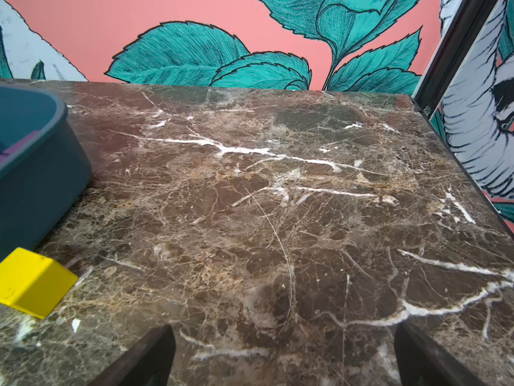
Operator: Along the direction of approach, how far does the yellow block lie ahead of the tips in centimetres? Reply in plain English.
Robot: Close to 4.3 cm.
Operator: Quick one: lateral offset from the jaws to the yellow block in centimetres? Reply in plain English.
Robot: My estimate is 15.5 cm to the left.
